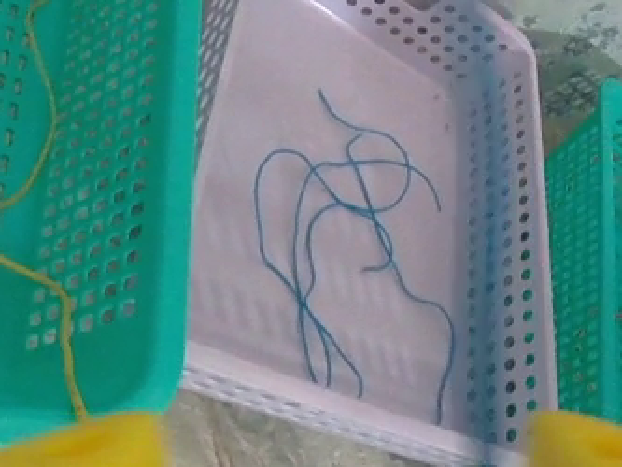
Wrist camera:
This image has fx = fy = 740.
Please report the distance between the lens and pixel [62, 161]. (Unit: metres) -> 0.358 metres
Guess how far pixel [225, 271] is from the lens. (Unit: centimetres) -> 42.1 centimetres
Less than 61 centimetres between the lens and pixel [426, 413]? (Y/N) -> Y
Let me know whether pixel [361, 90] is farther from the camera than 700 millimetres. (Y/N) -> N
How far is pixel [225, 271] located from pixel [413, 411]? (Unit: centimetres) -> 15.6 centimetres
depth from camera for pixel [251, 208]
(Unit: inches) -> 17.6 inches
